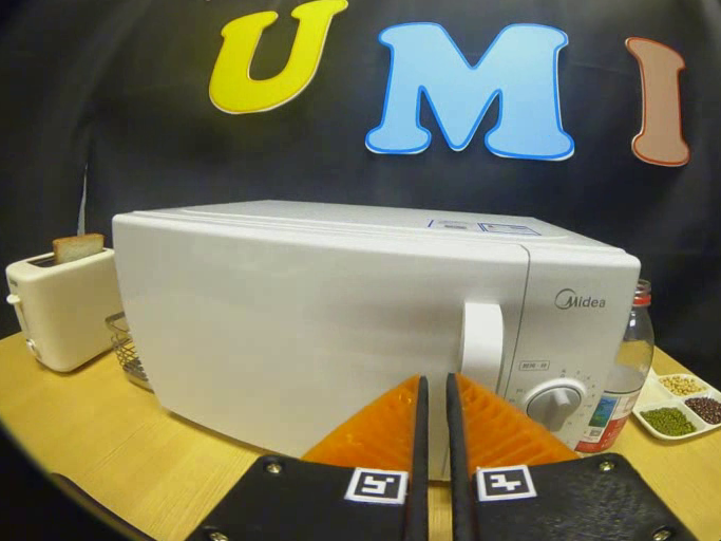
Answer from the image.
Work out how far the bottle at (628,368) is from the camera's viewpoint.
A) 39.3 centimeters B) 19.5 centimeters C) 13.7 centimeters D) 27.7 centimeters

B

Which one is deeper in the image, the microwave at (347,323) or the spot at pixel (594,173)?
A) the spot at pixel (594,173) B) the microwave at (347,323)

A

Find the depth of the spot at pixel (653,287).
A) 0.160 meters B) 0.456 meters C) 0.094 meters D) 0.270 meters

B

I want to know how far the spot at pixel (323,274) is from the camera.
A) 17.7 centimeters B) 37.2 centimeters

A

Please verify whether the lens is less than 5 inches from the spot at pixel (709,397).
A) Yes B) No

B

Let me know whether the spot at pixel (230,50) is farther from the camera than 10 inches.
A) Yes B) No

A

